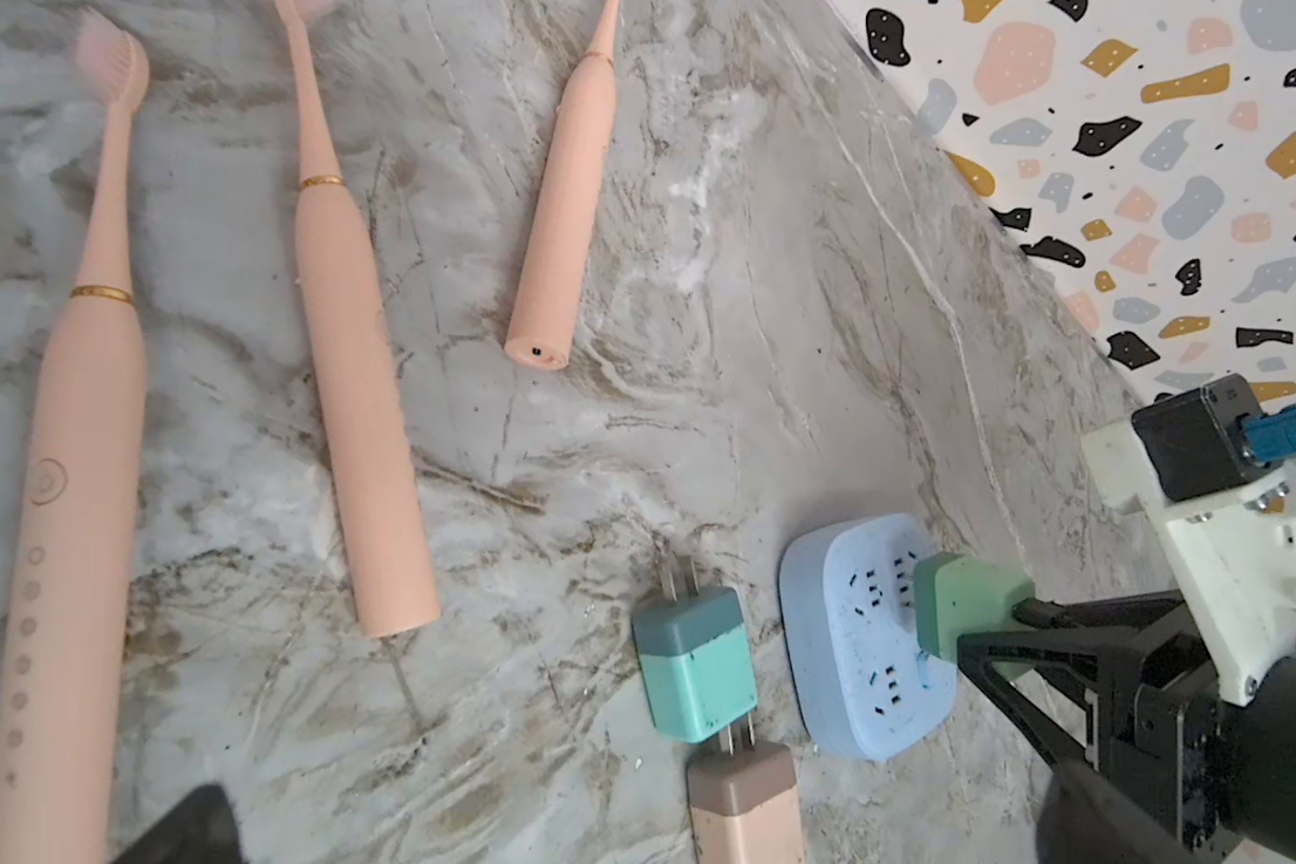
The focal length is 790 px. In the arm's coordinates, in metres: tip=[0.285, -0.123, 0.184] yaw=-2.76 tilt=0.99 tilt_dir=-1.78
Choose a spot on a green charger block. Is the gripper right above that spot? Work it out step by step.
Green charger block: pixel (691, 639)
Going straight down, the gripper lands at: (227, 715)
Gap right in the image ≈ 0.155 m
Gap up in the image ≈ 0.018 m
Image right, in the arm's axes = (cos(yaw), sin(yaw)) = (cos(-2.76), sin(-2.76)) = (-0.928, -0.372)
Image up, in the arm's axes = (-sin(yaw), cos(yaw)) = (0.372, -0.928)
Move = gap right × image right + gap up × image up = 0.155 × (-0.928, -0.372) + 0.018 × (0.372, -0.928) = (-0.137, -0.074) m
New position = tip + move = (0.285, -0.123) + (-0.137, -0.074) = (0.148, -0.197) m
Length of the move = √((-0.137)² + (-0.074)²) = 0.156 m
Lined up (within 0.02 m)? 0.156 ≥ 0.02, so no
